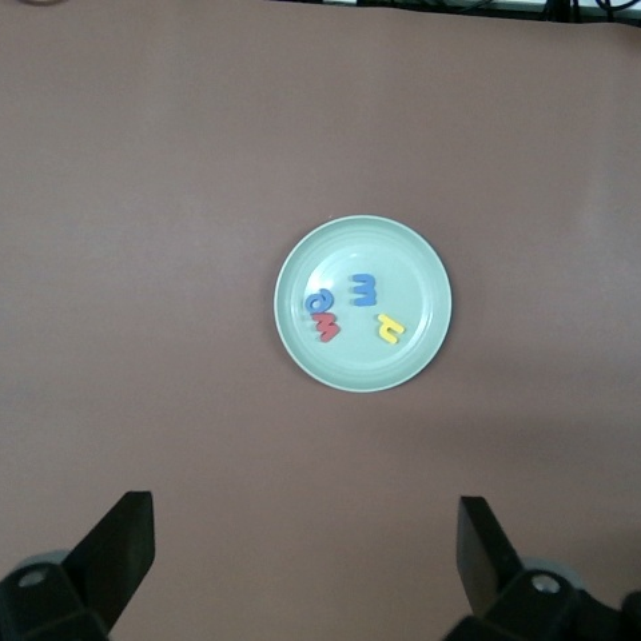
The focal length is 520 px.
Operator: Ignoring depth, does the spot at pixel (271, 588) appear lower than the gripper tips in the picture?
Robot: Yes.
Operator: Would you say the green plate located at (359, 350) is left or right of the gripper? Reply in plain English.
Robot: My answer: right.
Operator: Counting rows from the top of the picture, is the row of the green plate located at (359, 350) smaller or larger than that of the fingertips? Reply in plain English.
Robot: The row number is smaller for the green plate located at (359, 350).
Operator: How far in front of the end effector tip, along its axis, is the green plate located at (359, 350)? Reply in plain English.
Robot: 0.446 m or so.
